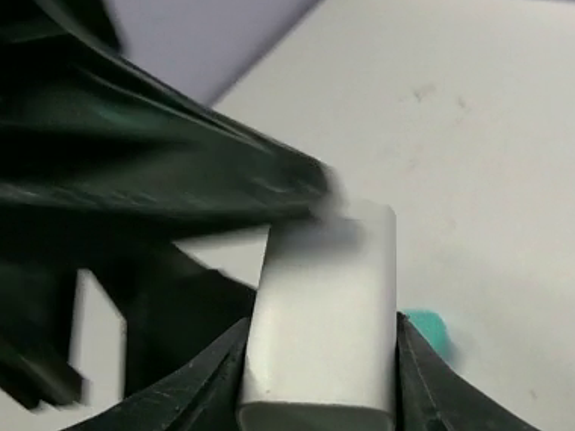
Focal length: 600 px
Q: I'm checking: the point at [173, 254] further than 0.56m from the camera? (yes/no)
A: no
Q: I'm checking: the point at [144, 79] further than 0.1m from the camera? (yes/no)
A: yes
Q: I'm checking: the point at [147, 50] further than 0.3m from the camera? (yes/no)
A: yes
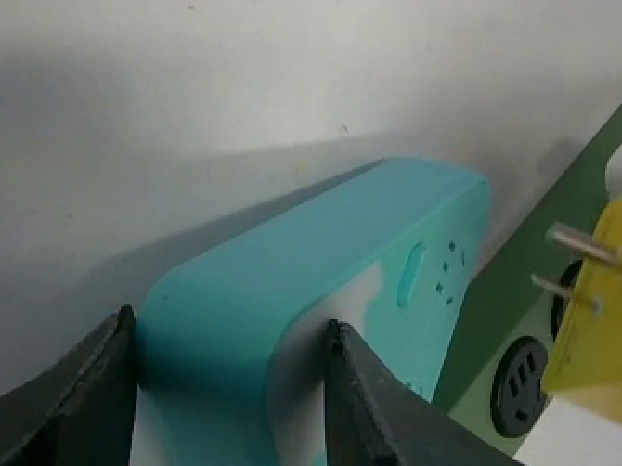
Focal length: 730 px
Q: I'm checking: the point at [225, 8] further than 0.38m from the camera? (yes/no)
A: no
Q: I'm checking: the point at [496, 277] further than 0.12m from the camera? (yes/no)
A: yes
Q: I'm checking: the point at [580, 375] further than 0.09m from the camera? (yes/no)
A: yes
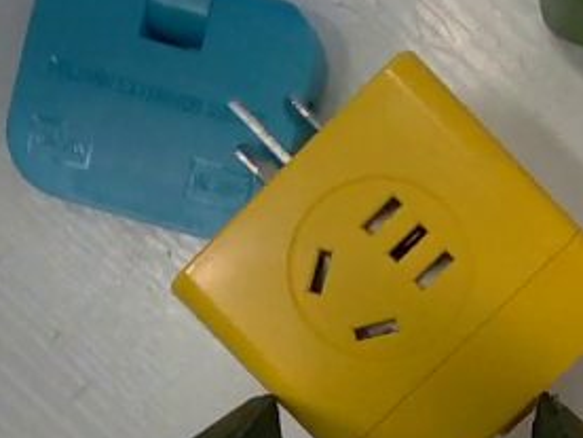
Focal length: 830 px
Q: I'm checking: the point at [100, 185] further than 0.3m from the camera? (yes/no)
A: no
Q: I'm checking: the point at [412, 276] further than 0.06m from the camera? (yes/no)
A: yes
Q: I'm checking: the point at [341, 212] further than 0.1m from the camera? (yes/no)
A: yes
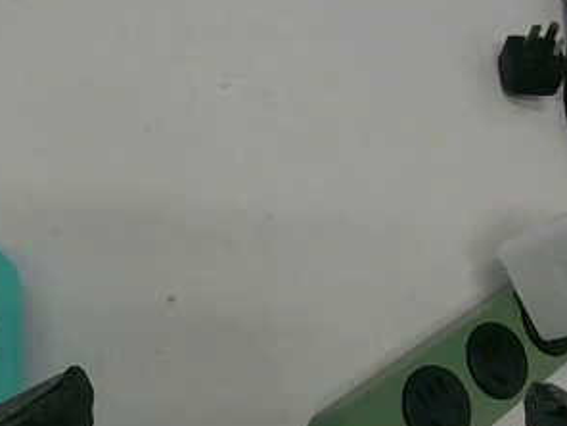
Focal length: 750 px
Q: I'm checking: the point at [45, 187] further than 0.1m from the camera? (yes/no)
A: yes
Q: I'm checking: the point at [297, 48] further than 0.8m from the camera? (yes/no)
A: no
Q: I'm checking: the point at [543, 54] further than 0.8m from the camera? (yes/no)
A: no
